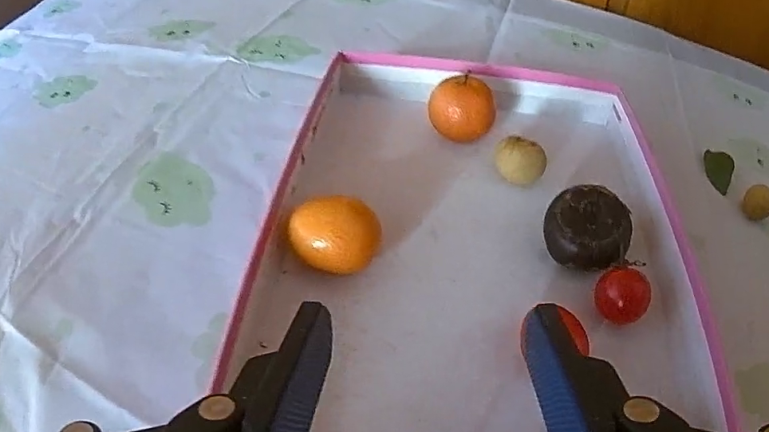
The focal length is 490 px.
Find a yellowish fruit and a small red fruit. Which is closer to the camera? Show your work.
Yellowish fruit: at (520, 159), depth: about 25.4 cm
Small red fruit: at (622, 292), depth: about 19.7 cm
Depths: 19.7 < 25.4
Closer: small red fruit
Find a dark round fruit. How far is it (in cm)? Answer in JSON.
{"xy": [587, 220], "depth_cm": 22.0}
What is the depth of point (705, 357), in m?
0.17
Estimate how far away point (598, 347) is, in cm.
19.9
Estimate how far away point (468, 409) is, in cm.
17.6
